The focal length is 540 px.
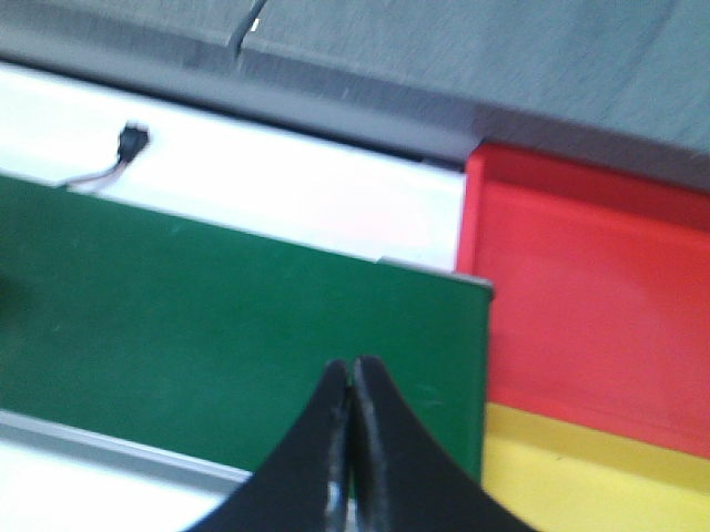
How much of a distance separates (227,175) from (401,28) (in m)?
0.201

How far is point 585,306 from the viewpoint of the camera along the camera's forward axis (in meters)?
0.447

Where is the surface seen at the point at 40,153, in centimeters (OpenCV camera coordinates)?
(-26.7, -8.5, 47.3)

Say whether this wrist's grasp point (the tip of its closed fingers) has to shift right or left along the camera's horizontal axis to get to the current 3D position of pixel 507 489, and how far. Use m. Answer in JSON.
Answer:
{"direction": "right", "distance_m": 0.097}

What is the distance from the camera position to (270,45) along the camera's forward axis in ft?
1.469

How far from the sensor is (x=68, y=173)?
1.519ft

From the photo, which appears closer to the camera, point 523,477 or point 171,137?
point 523,477

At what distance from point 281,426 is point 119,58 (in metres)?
0.380

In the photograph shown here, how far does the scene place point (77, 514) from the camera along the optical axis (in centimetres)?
32.0

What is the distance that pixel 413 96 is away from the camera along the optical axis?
0.451 metres

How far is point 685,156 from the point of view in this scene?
17.36 inches

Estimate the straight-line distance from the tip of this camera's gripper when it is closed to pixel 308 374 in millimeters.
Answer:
201

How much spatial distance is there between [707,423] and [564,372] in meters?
0.106

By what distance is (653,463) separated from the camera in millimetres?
360

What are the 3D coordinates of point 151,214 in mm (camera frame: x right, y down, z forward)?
(-132, -25, 362)

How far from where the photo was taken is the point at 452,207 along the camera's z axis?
493mm

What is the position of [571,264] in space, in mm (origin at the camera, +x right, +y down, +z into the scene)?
(189, 10, 471)

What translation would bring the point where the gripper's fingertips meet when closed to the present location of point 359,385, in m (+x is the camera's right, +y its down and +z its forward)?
(-0.001, -0.008, -0.016)

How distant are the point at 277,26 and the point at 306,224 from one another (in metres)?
0.170

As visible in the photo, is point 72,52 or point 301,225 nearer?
point 301,225

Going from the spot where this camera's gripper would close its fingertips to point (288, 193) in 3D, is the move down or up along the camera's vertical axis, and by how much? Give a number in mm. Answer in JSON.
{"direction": "up", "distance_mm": 85}

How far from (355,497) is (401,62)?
0.410 m

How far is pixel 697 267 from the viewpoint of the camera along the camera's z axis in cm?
48.5

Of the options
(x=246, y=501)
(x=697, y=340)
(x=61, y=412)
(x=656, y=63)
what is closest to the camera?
(x=246, y=501)

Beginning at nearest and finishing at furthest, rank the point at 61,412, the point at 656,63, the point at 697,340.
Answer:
the point at 61,412
the point at 697,340
the point at 656,63

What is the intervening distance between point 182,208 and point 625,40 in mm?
436

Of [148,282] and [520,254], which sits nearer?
[148,282]
